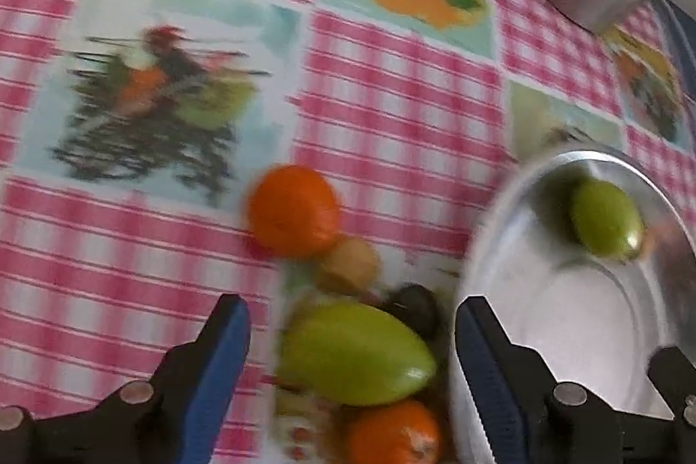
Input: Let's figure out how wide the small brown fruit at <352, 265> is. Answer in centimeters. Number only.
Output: 2.6
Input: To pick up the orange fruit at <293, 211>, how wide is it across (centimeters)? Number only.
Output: 3.5
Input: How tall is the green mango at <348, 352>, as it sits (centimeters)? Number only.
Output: 3.3
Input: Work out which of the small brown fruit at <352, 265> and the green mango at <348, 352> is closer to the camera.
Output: green mango
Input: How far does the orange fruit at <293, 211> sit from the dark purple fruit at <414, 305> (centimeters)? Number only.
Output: 6.3
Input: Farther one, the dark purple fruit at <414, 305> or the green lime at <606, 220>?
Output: green lime
